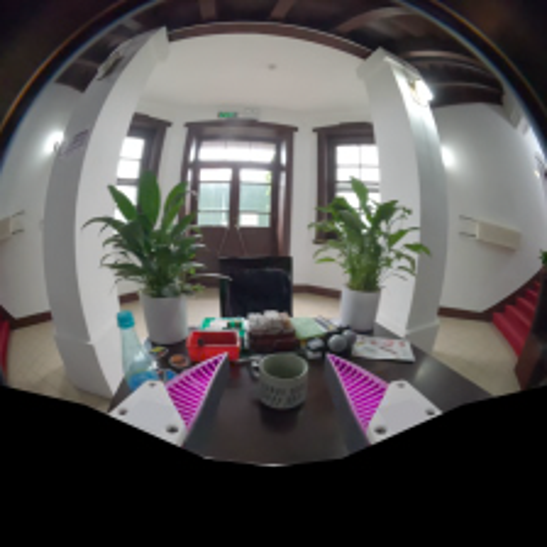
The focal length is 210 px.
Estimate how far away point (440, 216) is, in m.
1.03
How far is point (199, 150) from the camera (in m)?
3.09
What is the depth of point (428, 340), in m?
1.14
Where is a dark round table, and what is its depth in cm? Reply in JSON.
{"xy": [269, 431], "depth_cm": 30.8}
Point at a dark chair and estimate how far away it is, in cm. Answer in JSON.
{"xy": [257, 286], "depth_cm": 110.3}
